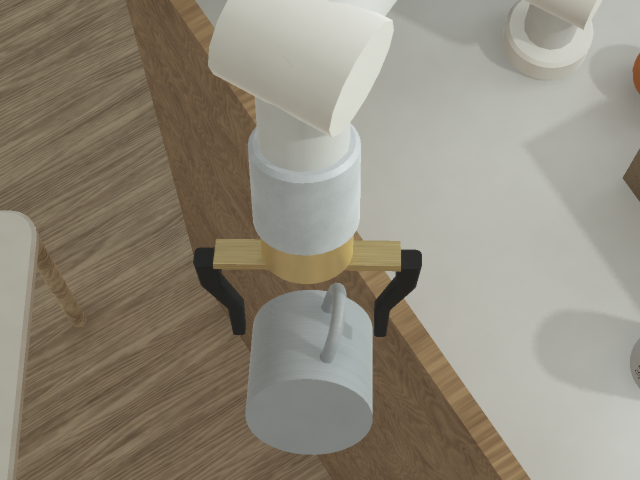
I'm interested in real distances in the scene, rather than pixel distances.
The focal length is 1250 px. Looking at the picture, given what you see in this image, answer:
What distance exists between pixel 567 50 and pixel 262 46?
74.2cm

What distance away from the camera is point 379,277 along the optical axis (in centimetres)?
109.0

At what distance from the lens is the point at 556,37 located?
4.350 ft

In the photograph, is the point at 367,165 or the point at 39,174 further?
the point at 39,174

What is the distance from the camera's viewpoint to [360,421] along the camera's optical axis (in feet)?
2.933

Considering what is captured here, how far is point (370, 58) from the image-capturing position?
695 mm

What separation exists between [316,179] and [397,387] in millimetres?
512

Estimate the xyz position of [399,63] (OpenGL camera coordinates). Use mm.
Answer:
(88, 195, -1383)

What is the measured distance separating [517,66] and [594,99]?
3.60 inches

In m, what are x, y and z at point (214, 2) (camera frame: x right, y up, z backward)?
(-0.119, 0.268, -1.409)

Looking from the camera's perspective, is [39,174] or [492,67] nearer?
[492,67]

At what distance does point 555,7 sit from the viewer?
4.126ft

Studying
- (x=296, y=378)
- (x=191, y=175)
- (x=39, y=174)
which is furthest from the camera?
(x=39, y=174)

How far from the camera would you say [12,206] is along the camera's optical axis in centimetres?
232.5

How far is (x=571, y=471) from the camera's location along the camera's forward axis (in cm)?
122.6

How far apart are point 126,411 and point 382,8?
5.232 feet

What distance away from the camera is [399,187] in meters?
1.331
